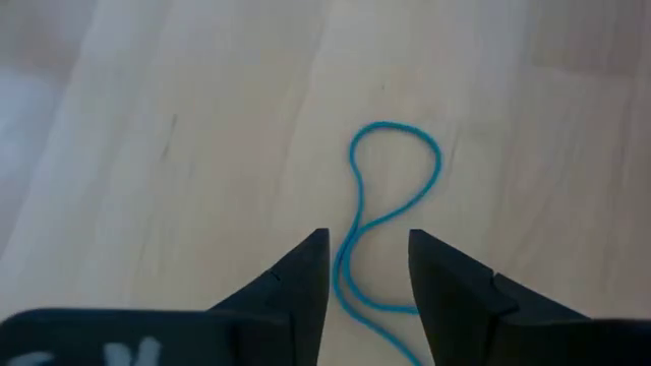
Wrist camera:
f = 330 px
Of the two, the point at (356, 254) and the point at (429, 343), which one is farther back?
The point at (356, 254)
Is the point at (179, 211) less than 200 mm away from where the picture was taken?
Yes
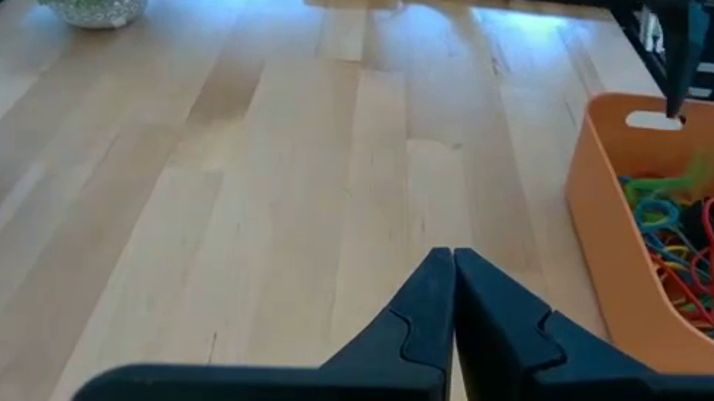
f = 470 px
Of the two, the point at (137, 111) and the point at (535, 37), which one is farther back?
The point at (535, 37)
Is the point at (554, 113) less than 200 mm away from where the picture was taken?
No
